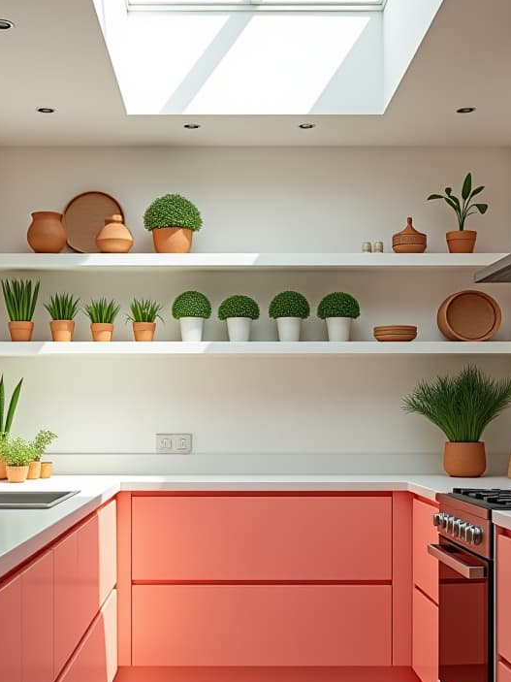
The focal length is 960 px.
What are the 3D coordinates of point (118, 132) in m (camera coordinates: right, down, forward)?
(-0.58, -0.89, 4.08)

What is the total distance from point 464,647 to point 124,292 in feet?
7.17

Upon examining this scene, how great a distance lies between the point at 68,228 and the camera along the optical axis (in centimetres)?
423

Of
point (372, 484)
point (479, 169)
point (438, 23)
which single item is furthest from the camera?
point (479, 169)

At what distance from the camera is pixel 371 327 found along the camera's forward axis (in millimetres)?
4317

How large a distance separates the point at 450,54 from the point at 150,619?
7.58 ft

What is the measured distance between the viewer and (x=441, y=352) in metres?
4.03

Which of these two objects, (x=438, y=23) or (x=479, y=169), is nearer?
(x=438, y=23)

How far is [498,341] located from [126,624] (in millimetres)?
1976

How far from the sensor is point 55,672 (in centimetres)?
235

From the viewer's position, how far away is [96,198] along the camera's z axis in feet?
14.0

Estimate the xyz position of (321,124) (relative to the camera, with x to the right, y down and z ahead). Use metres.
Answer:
(0.27, -0.89, 3.97)

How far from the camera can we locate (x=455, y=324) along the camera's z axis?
424 cm

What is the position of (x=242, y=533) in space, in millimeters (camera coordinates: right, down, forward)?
(-49, 738, 3677)

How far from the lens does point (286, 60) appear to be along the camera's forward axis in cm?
385

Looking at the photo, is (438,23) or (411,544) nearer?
(438,23)

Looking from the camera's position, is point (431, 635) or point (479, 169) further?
point (479, 169)

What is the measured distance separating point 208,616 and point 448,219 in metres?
2.04

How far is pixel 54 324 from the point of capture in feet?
13.3

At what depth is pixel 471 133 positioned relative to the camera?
4.14 m

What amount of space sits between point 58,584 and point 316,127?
2331 millimetres

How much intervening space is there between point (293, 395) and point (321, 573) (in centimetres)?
89

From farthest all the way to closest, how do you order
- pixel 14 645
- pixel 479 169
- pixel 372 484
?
pixel 479 169
pixel 372 484
pixel 14 645
